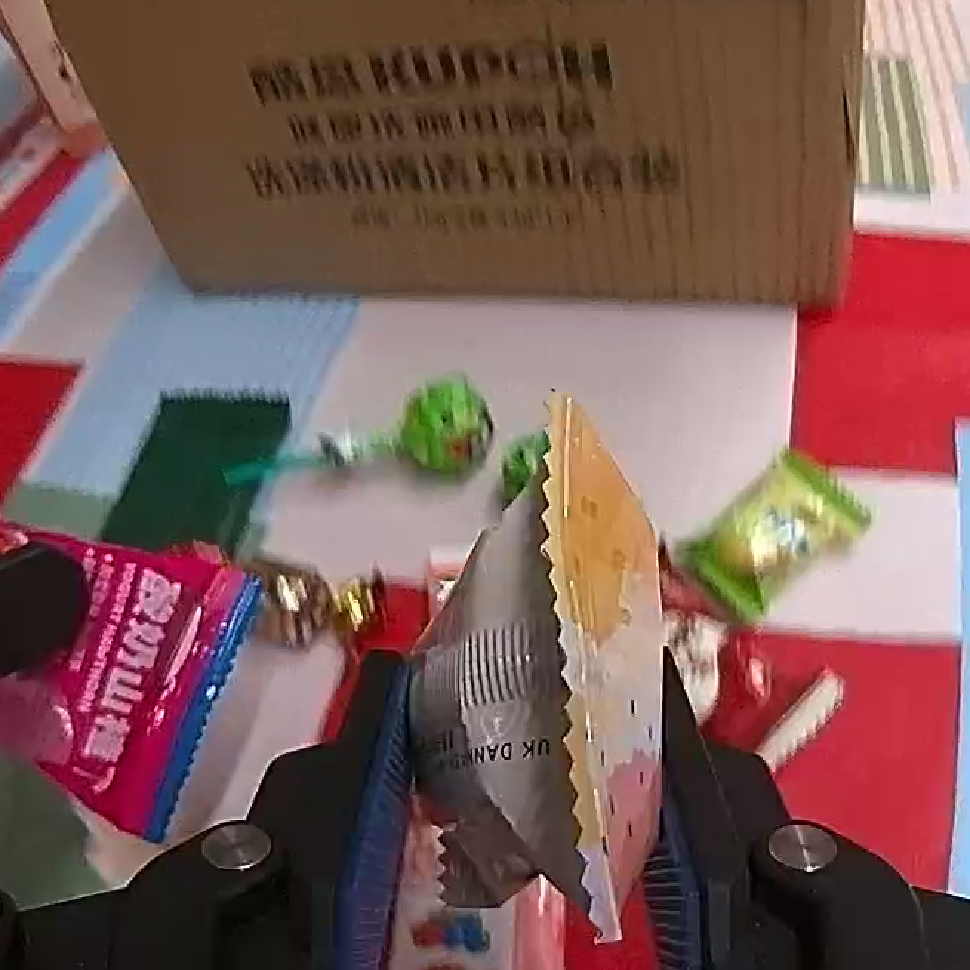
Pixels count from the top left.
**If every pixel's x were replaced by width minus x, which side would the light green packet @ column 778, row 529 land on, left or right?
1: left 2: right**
1

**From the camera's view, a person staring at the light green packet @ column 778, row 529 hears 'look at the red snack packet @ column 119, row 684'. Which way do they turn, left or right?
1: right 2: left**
2

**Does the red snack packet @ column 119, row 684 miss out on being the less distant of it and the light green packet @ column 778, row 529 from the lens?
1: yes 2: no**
2

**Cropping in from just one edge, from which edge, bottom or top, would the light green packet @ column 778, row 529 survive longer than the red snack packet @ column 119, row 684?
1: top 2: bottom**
2

